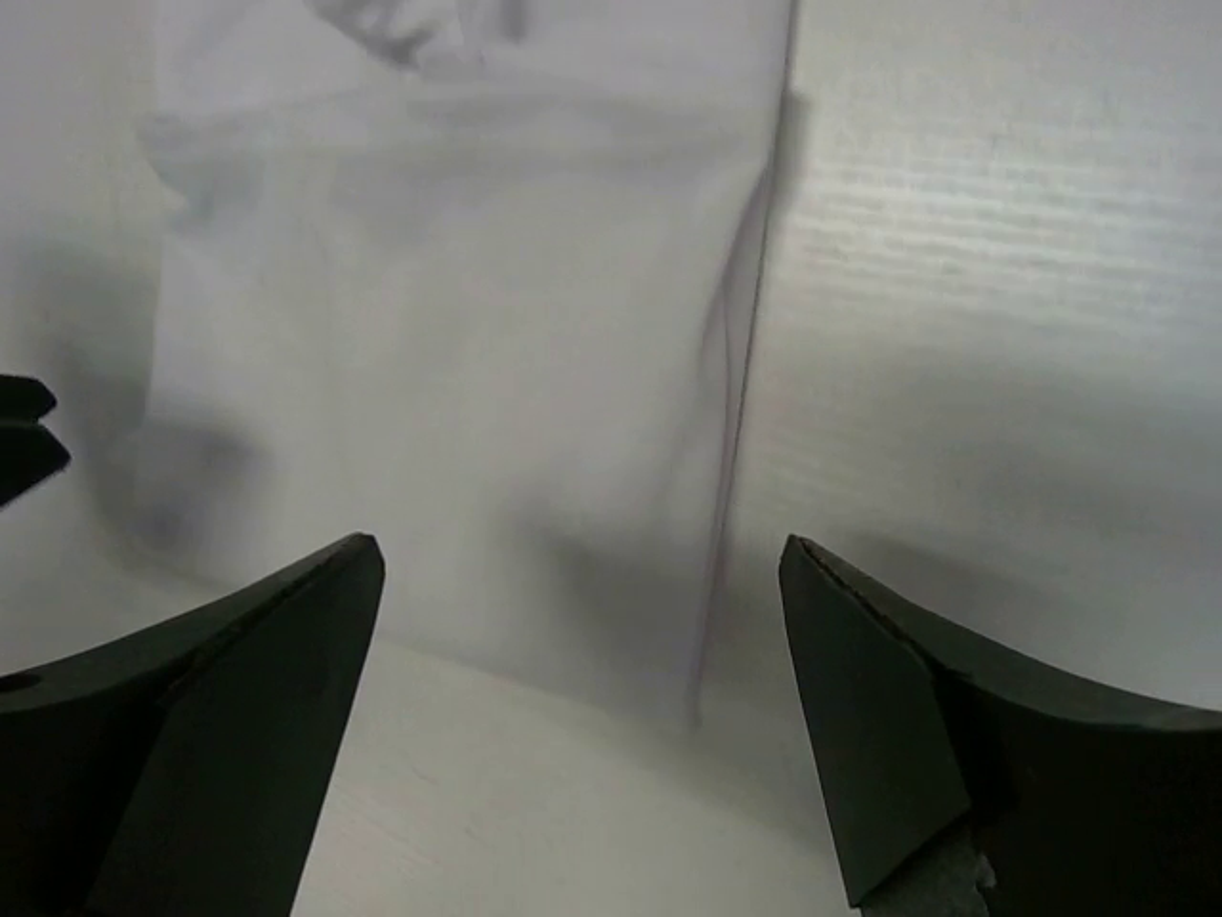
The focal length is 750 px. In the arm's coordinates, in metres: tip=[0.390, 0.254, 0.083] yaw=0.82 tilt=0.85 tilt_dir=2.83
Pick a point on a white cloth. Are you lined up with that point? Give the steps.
White cloth: pixel (461, 272)
Spot straight below the gripper: (694, 499)
Error right in the image ≈ -0.076 m
Error up in the image ≈ 0.065 m
Image right, in the arm's axes = (cos(yaw), sin(yaw)) = (cos(0.82), sin(0.82)) = (0.682, 0.731)
Image up, in the arm's axes = (-sin(yaw), cos(yaw)) = (-0.731, 0.682)
Move = error right · image right + error up · image up = -0.076 · (0.682, 0.731) + 0.065 · (-0.731, 0.682) = (-0.099, -0.011) m
Target = tip + move = (0.390, 0.254) + (-0.099, -0.011) = (0.291, 0.243) m
Distance to move = √((-0.099)² + (-0.011)²) = 0.100 m
Lined up (within 0.02 m)? 0.100 ≥ 0.02, so no
